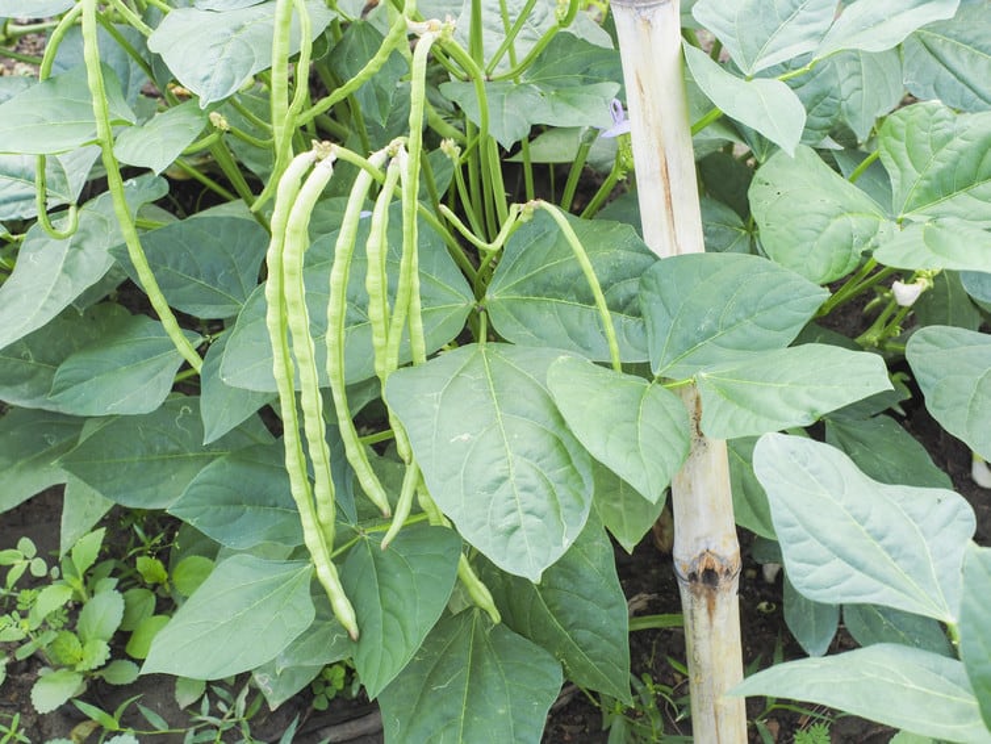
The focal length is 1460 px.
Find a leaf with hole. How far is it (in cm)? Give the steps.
Pixel: (496, 451)
Edges: (443, 354), (556, 559)
Size in the image = √((556 − 443)² + (559 − 354)²) = 234 px
Real size ≈ 13.7 cm
Depth = focal length × real size / size in the image = 1460 × 13.7 / 234 = 85.5 cm
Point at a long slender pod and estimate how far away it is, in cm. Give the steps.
Pixel: (289, 396)
Edges: (289, 163), (352, 636)
Size in the image = √((352 − 289)² + (636 − 163)²) = 477 px
Real size ≈ 28.1 cm
Depth = focal length × real size / size in the image = 1460 × 28.1 / 477 = 86.0 cm
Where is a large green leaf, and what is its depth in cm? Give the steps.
Pixel: (358, 331)
Edges: (221, 363), (458, 271)
Size in the image = √((458 − 221)² + (363 − 271)²) = 254 px
Real size ≈ 16.3 cm
Depth = focal length × real size / size in the image = 1460 × 16.3 / 254 = 93.7 cm
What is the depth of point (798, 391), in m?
0.837
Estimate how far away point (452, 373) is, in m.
0.896
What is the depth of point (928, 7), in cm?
89.9
